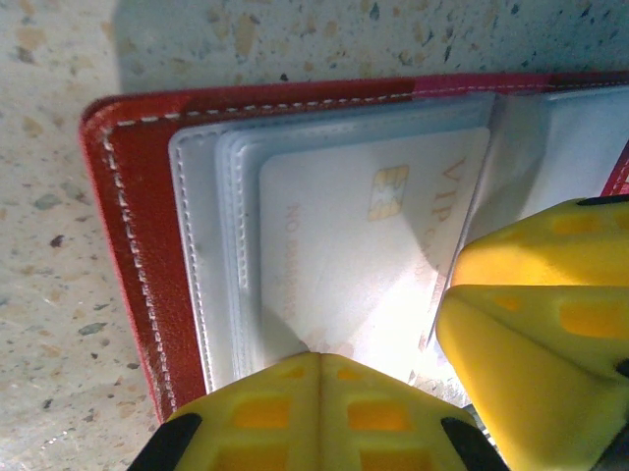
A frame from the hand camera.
Of the pair the spot at (210, 273) and the spot at (553, 121), the one farther out is the spot at (553, 121).
Measured from the camera, the spot at (468, 321) is 7.8cm away.
The spot at (488, 426) sits 7.7cm from the camera.
The range from the camera to the spot at (337, 128) is 6.7cm.
The camera is separated from the spot at (246, 126) by 6.2cm.
The z-distance from the camera to the spot at (413, 403) is 6.7cm.
The vector from the spot at (210, 273) to the spot at (413, 403) has a length of 4.3cm.
